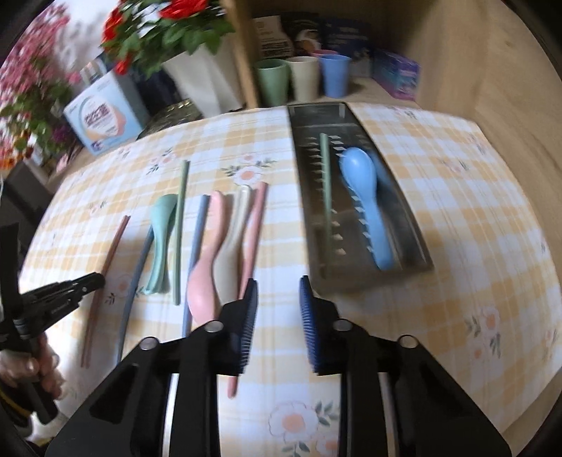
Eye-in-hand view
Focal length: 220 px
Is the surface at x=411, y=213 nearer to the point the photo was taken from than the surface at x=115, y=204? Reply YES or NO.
YES
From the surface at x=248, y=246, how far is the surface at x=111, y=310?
186mm
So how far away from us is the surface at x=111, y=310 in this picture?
190mm
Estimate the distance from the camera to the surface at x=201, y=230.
232mm
